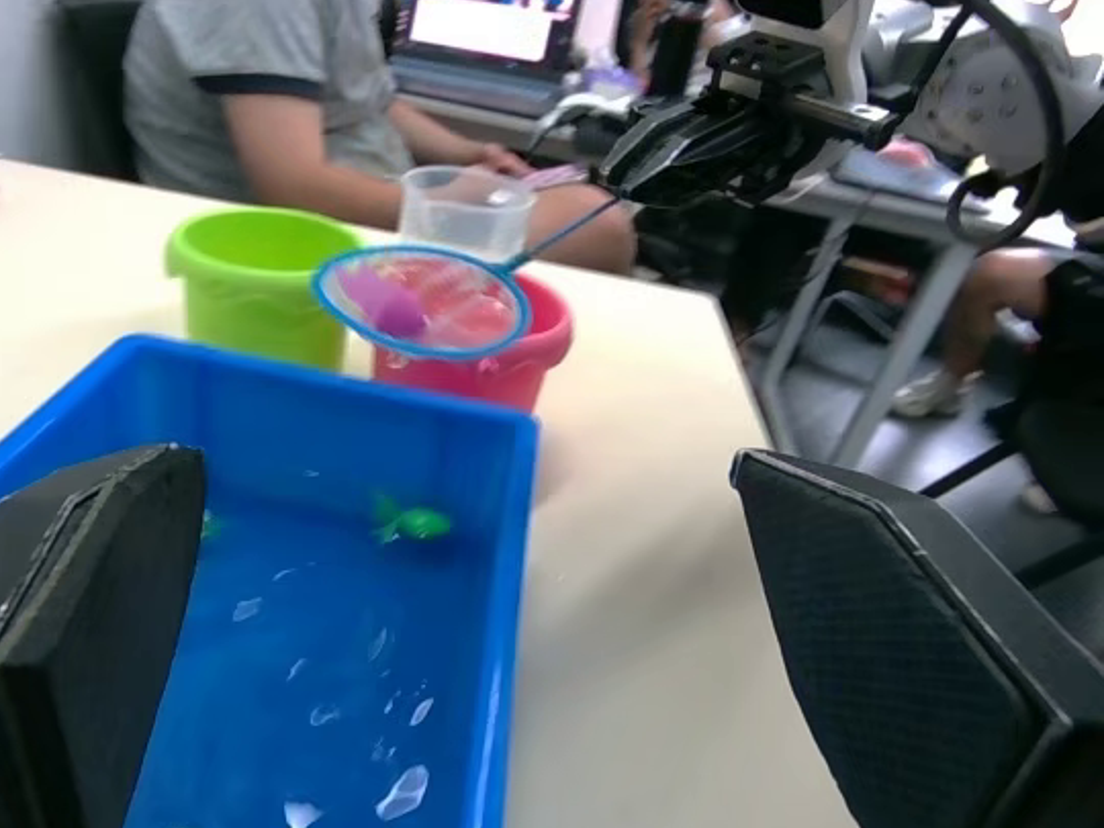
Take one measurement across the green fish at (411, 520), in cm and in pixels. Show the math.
True size: about 3.4 cm
Edges: (379, 519), (451, 523)
Size in the image = sqrt((451 - 379)^2 + (523 - 519)^2) = 72 px
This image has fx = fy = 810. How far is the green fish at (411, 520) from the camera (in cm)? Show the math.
Depth = focal length * true size / size in the image = 810 * 3.4 / 72 = 38.2 cm
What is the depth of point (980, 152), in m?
0.36
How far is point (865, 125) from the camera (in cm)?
32.0
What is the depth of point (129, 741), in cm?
7.4
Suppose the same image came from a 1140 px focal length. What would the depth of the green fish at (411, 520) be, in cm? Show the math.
Depth = focal length * true size / size in the image = 1140 * 3.4 / 72 = 53.8 cm
